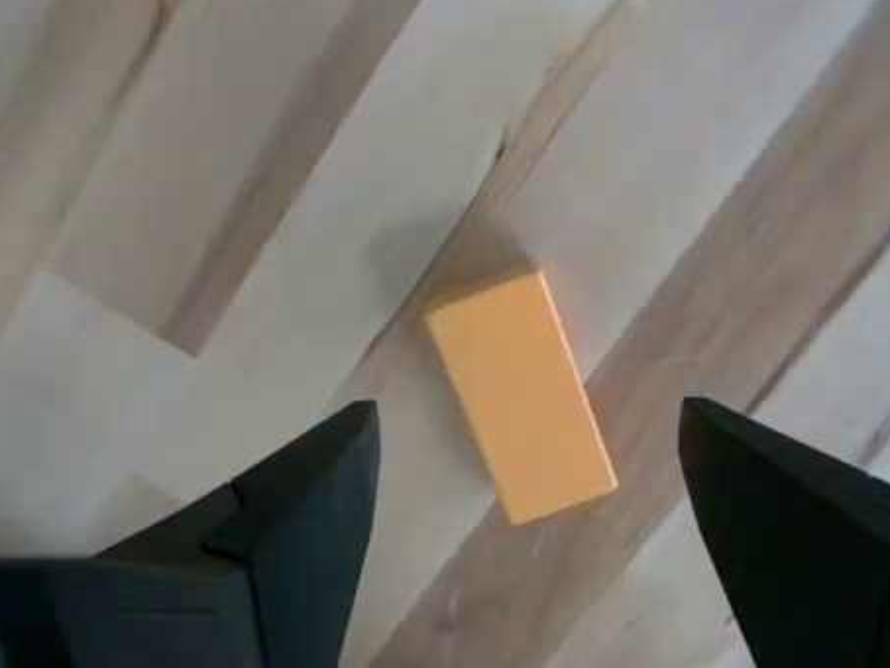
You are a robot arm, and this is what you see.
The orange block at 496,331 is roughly 1 in across.
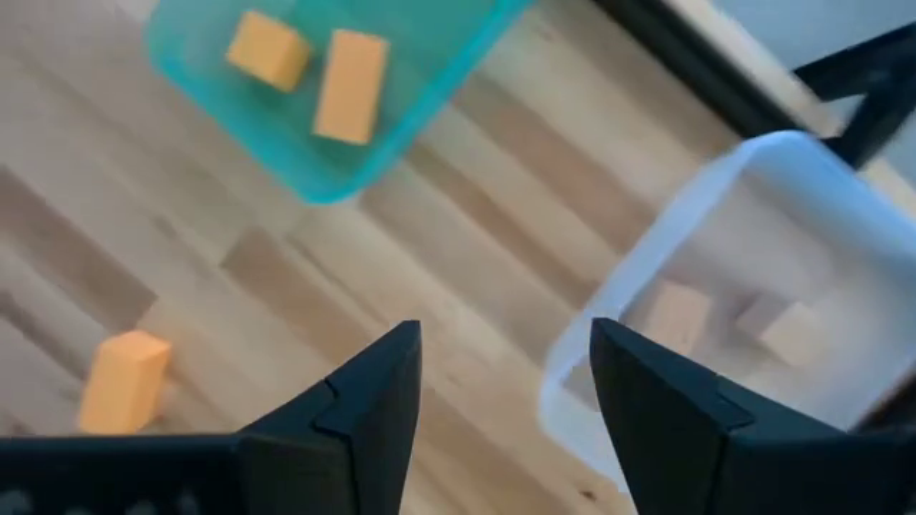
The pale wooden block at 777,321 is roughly 1 in across.
